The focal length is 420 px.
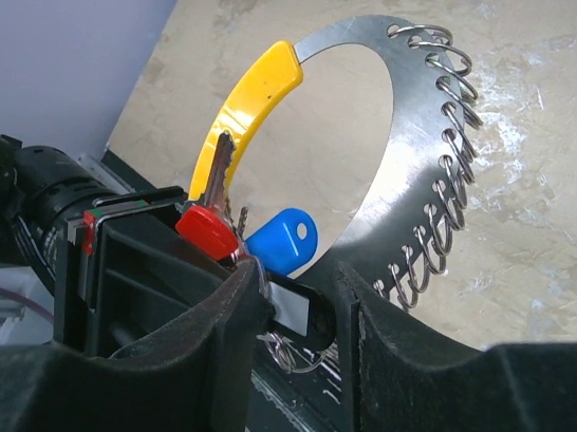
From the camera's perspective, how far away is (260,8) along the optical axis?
57.2 centimetres

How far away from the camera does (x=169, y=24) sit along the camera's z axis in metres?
0.68

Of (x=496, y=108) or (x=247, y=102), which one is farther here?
(x=496, y=108)

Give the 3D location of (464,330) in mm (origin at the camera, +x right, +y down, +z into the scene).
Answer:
(150, 97, 348)

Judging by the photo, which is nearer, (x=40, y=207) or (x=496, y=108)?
(x=40, y=207)

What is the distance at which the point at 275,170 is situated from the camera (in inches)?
19.60

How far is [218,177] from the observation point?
0.17m

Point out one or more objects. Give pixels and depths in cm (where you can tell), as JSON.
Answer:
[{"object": "keyring", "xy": [414, 124]}, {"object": "red-headed key", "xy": [206, 229], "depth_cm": 16.5}]

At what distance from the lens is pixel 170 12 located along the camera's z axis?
27.91 inches

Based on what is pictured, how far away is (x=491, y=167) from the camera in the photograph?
36.4 cm

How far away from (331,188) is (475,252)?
6.34 inches

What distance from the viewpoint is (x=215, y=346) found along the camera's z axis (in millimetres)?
77

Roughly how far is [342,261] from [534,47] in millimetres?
340

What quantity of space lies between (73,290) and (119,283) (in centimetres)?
2.7

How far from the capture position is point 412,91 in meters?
0.13

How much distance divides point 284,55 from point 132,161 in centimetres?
56.7

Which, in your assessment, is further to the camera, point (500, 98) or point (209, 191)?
point (500, 98)

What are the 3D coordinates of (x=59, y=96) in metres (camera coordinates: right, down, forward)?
(-0.358, -0.187, 0.652)
